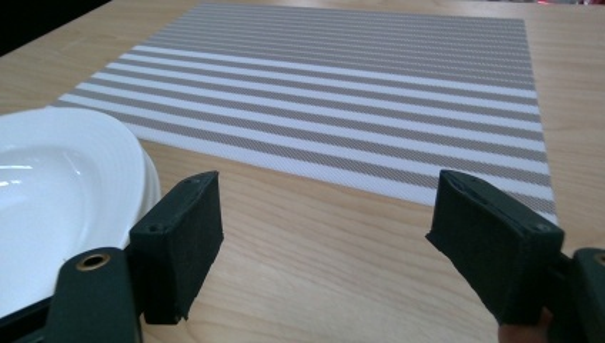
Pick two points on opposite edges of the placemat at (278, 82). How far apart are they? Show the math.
Real size ≈ 44.8 cm
Opposite edges: (116, 59), (539, 121)
Size in the image = √((539 − 116)² + (121 − 59)²) = 428 px
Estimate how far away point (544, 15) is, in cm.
35.8
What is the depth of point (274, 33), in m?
0.389
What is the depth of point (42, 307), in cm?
5.9
